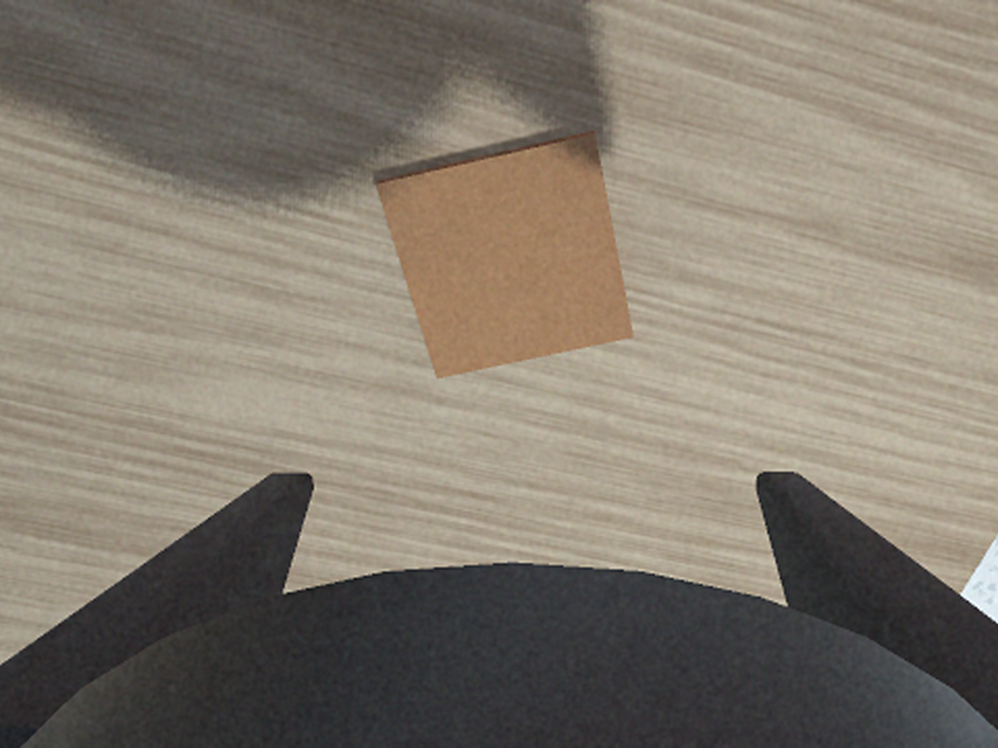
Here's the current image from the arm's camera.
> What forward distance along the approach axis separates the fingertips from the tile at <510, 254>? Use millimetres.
Something like 71 millimetres.
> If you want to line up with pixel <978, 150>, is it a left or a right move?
The answer is right.
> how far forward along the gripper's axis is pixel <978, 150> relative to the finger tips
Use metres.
0.077 metres or so.
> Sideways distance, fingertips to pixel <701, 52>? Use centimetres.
3.3 centimetres to the right to line up with pixel <701, 52>.
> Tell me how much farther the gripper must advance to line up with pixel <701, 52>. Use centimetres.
Around 7.5 centimetres to go.
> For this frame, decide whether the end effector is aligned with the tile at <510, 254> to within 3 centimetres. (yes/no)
Yes.
